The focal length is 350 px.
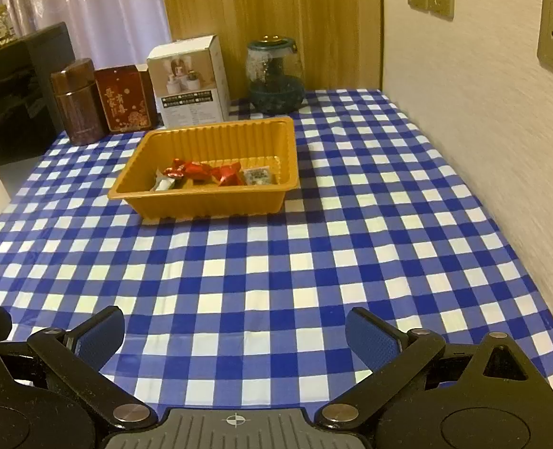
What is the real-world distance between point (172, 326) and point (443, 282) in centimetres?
32.1

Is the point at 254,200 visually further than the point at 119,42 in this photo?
No

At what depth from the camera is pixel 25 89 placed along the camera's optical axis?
784 mm

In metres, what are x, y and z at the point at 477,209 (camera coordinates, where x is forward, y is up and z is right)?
(0.486, 0.023, 0.311)

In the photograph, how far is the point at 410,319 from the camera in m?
0.36

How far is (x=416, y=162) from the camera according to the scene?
1.932ft

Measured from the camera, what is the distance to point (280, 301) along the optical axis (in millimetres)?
395

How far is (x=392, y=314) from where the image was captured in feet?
1.21

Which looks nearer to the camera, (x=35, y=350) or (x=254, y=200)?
(x=35, y=350)

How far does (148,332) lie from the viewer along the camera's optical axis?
36.8 centimetres

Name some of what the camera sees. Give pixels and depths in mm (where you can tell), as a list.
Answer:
- grey packet (258, 177)
- orange plastic tray (286, 153): 542 mm
- blue-and-white checked tablecloth (260, 258): 448 mm
- small white packet (163, 182)

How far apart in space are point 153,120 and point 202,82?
173mm

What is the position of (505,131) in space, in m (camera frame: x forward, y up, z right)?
(0.413, 0.127, 0.326)

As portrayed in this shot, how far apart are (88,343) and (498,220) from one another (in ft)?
1.78

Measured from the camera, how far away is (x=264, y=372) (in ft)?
1.07

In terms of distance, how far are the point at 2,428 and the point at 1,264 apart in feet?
1.87

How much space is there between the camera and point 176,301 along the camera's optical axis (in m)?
0.40

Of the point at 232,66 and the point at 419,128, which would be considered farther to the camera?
the point at 232,66
